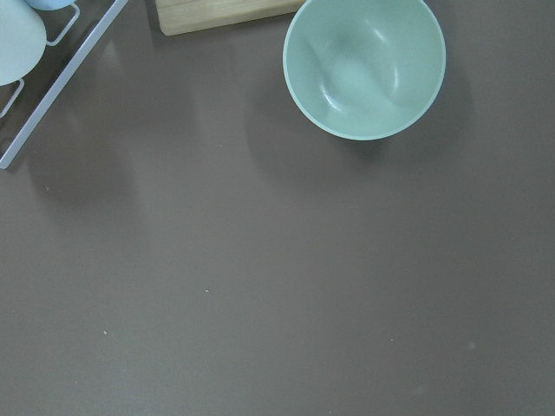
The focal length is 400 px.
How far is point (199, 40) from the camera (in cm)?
39.0
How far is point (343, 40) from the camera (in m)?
0.385
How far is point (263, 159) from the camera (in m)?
0.392
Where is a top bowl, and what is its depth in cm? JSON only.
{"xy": [365, 60], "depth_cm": 38.9}
